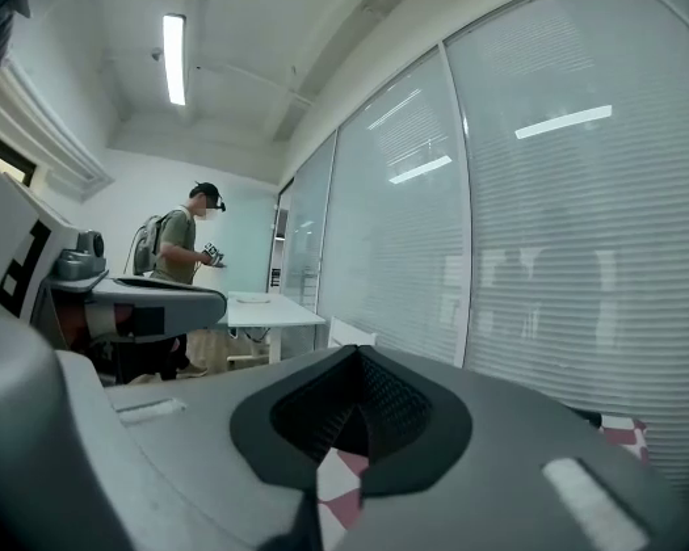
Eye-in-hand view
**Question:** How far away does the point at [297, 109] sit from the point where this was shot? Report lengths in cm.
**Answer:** Approximately 229.5 centimeters.

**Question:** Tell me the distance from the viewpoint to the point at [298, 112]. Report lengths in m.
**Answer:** Approximately 2.351 meters.

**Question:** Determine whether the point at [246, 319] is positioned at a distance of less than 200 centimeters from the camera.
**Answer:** Yes.

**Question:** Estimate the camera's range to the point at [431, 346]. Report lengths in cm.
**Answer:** Approximately 68.1 centimeters.

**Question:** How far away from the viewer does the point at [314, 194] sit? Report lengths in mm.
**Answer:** Approximately 1710 millimeters.

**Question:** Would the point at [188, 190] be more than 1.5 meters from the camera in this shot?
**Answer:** Yes.

